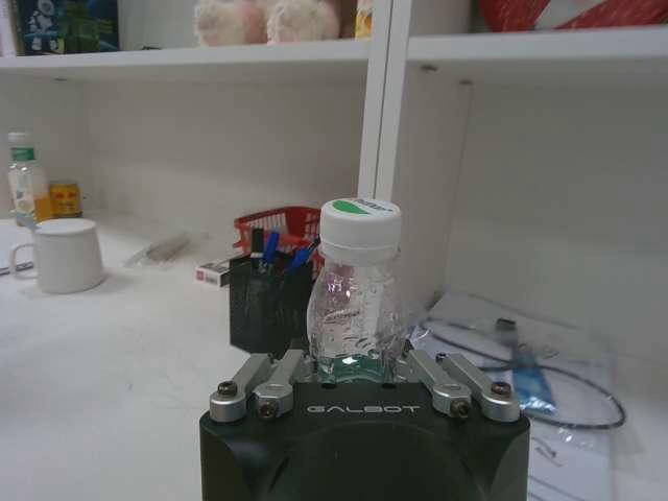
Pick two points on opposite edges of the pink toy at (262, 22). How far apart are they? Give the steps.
Real size ≈ 18.3 cm
Opposite edges: (195, 22), (340, 22)
Apparent size = 340 - 195 = 145 px
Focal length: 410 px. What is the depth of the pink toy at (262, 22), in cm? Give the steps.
Distance = focal length × real size / apparent size = 410 × 18.3 / 145 = 51.7 cm
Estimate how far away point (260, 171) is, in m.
0.80
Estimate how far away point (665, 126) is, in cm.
46.1
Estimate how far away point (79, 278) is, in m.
0.61
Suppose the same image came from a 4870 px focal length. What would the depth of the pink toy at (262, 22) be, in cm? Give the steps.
Distance = focal length × real size / apparent size = 4870 × 18.3 / 145 = 614.6 cm
